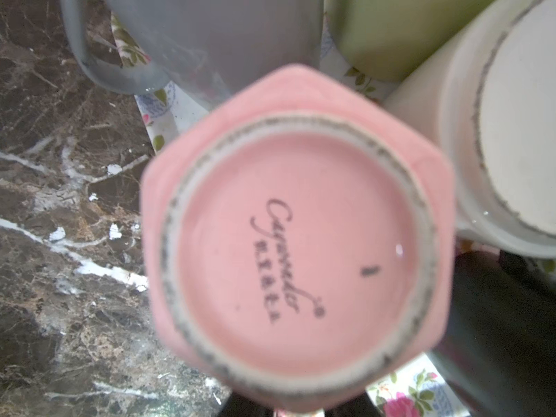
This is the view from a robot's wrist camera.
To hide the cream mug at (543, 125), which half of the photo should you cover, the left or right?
right
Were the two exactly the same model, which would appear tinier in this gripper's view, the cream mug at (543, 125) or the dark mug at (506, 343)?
the dark mug
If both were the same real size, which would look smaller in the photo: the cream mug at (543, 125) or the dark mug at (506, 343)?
the dark mug
